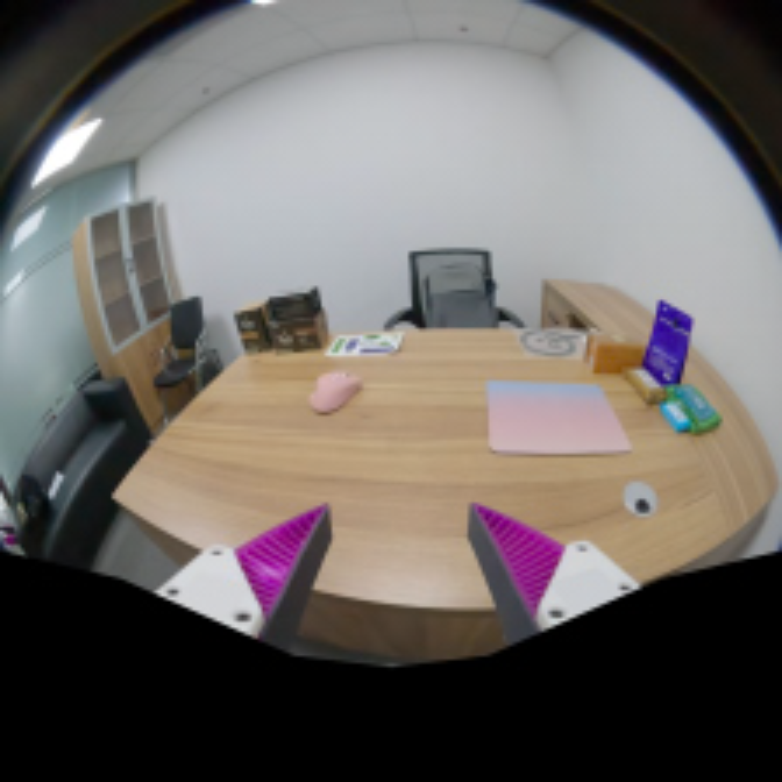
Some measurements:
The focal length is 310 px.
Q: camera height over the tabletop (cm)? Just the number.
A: 33.0
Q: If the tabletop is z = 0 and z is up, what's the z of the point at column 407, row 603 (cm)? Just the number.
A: 0.0
